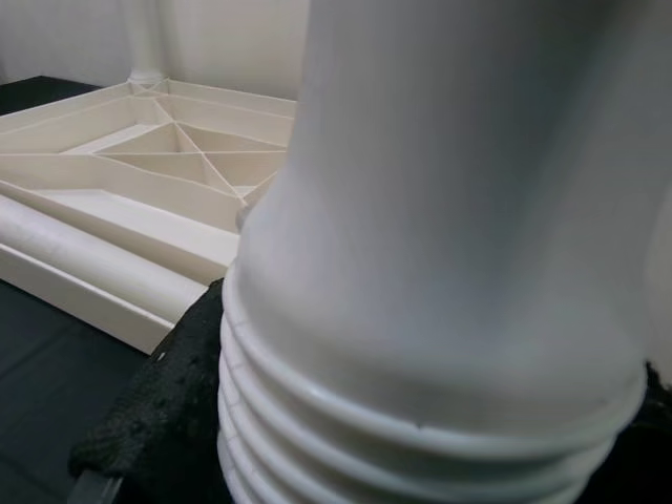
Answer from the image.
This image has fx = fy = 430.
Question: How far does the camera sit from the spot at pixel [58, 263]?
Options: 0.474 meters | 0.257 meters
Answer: 0.257 meters

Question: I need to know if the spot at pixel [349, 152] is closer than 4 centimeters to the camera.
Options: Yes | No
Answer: No

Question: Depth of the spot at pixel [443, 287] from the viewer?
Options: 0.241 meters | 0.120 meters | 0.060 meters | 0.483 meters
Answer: 0.060 meters

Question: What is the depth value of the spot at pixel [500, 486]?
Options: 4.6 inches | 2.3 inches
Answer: 2.3 inches

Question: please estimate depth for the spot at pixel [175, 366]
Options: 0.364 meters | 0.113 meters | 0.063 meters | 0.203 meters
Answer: 0.063 meters

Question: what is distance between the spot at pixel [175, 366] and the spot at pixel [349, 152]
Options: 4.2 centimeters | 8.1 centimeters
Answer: 4.2 centimeters

